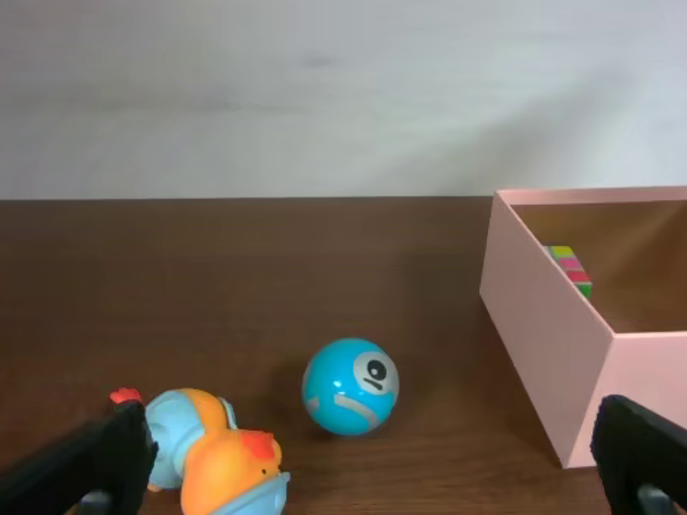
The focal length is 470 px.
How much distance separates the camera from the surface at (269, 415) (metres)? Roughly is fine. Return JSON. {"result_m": 0.31}
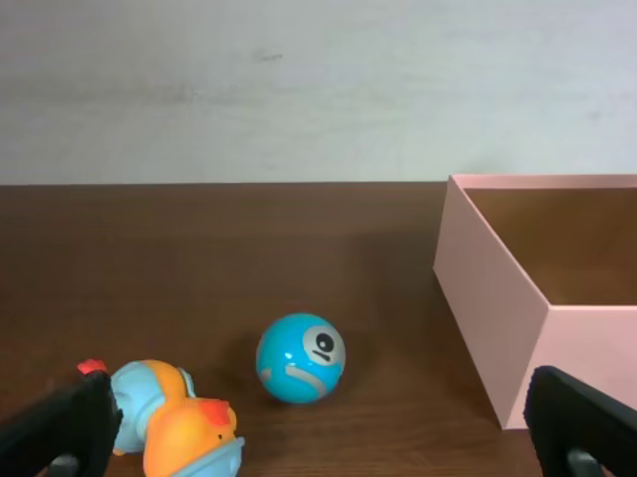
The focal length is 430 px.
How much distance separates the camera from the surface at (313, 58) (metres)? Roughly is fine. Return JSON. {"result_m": 0.54}
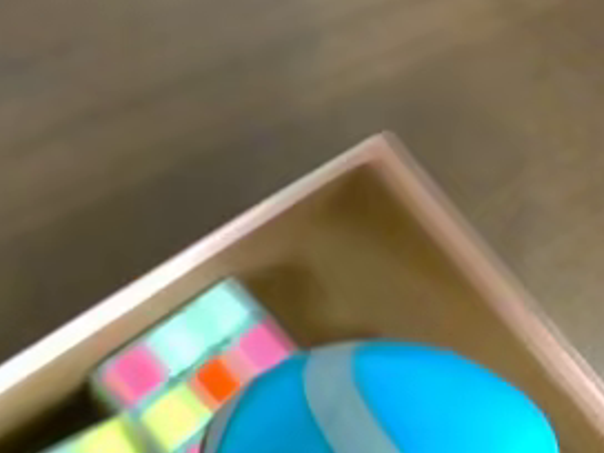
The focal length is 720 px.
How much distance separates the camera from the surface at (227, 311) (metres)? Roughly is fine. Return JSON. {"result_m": 0.26}
